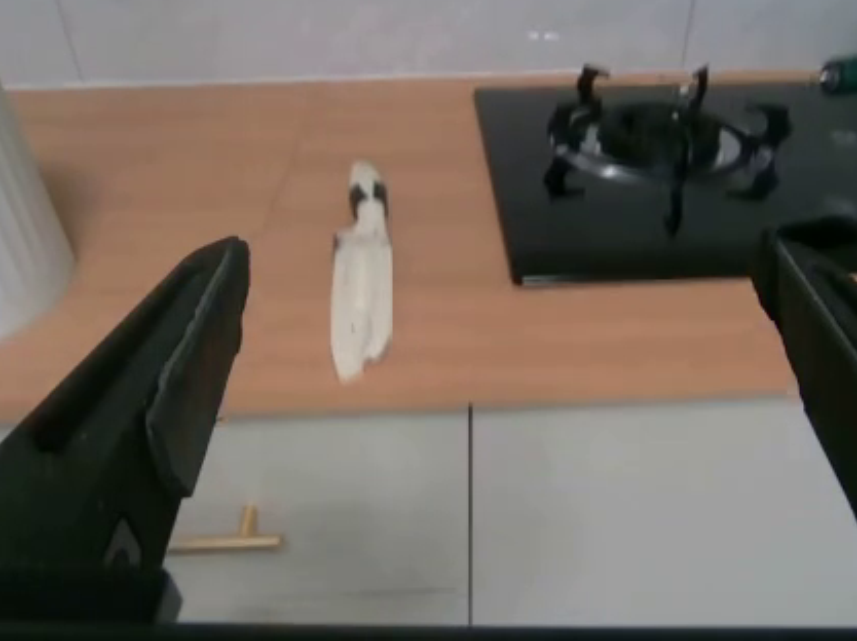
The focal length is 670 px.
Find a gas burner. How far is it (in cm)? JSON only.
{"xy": [656, 144], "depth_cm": 61.9}
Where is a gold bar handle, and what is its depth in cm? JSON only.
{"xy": [245, 541], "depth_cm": 45.7}
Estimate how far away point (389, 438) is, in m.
0.414
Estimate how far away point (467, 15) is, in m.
0.830
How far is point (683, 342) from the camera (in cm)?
42.4
